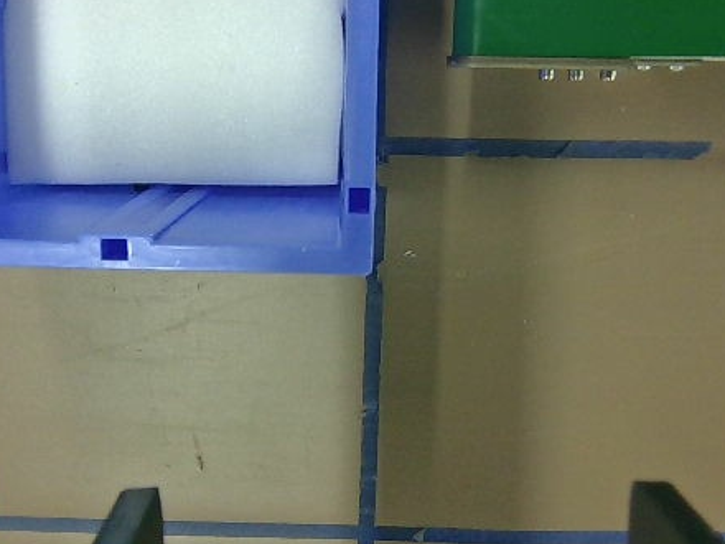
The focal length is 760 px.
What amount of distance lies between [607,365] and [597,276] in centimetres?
5.5

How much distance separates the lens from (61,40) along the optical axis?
0.373m

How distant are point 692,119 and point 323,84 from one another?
20.5cm

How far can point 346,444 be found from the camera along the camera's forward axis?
0.468 meters

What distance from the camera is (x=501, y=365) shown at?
456mm

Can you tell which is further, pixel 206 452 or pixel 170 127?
pixel 206 452

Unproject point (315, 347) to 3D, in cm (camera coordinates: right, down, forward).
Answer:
(-2.8, 4.4, 45.3)

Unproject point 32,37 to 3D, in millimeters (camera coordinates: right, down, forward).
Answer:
(-167, -118, 372)

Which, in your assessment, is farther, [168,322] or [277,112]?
[168,322]

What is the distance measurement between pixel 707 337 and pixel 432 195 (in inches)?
7.12

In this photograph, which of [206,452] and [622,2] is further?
[206,452]

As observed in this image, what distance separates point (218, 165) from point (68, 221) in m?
0.085

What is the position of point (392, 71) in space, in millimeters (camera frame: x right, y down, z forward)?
(17, -110, 413)

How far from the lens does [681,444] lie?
47.0 centimetres

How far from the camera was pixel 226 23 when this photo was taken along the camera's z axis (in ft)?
1.224

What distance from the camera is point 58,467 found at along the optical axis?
47.1cm

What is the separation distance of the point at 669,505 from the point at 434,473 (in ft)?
1.151

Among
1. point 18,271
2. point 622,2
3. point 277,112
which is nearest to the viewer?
point 622,2

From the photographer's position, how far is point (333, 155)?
389mm

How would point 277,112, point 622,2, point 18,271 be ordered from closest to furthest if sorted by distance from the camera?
point 622,2 → point 277,112 → point 18,271

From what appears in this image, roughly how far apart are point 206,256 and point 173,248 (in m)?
0.013

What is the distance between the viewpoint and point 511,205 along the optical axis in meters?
0.432

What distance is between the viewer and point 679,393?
0.462 m
